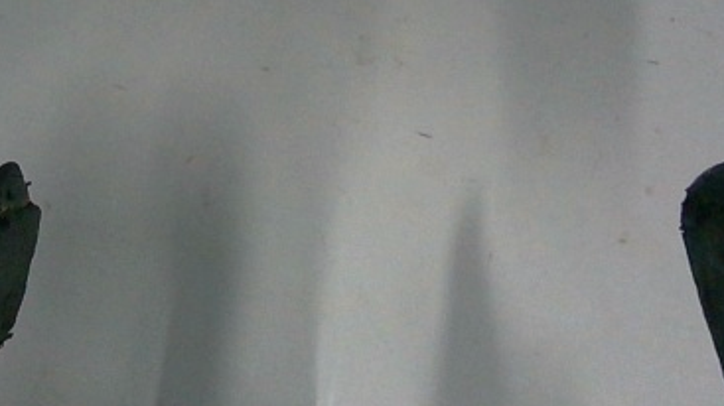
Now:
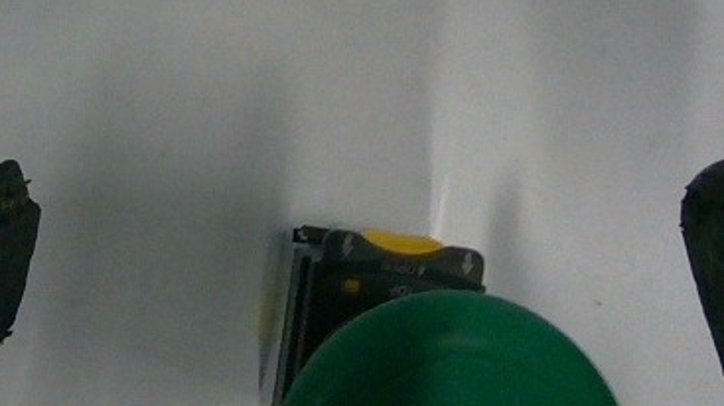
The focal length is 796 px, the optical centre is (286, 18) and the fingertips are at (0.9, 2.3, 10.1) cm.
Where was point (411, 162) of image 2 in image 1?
[294, 384]
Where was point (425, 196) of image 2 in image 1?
out of view
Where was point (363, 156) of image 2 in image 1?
[246, 377]
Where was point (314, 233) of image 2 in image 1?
out of view
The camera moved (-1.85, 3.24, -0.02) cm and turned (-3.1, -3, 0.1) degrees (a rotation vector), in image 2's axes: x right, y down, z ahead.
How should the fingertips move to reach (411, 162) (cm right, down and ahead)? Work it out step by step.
In image 1: (294, 384)
Lens distortion: small
Without the rotation = (294, 384) rotated by (3.1, 3, -0.1) degrees = (336, 334)
Shift in y = 334 - 162 = 172 px
Pixels from centre = 334 - 18 = 316 px
Depth = (focal length * move down - pixels from centre * move ahead) / shift = (796 * 3.24 - 316 * (-0.02)) / 172 = (2579.04 - (-6.32)) / 172 = 2585.36 / 172 = 15.0 cm
Right of the camera = (x - centre x) * depth / focal length = (411 - 286) * 15.0 / 796 = 2.4 cm
Down from the camera = (y - centre y) * depth / focal length = (162 - 18) * 15.0 / 796 = 2.7 cm
From the fingertips = (right, down, depth) - fingertips = (2.4, 2.7, 15.0) - (0.9, 2.3, 10.1) = (1.5, 0.4, 4.9) cm
Between the fingers? no
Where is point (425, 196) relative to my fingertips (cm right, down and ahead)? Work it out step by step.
In image 1: out of view, so can't triangulate
Estimated depth ≈ 15.3 cm
Right of the camera = (x - centre x) * depth / focal length = (425 - 286) * 15.3 / 796 = 2.7 cm
Down from the camera = (y - centre y) * depth / focal length = (196 - 18) * 15.3 / 796 = 3.4 cm
From the fingertips = (right, down, depth) - fingertips = (2.7, 3.4, 15.3) - (0.9, 2.3, 10.1) = (1.8, 1.1, 5.2) cm
Between the fingers? no
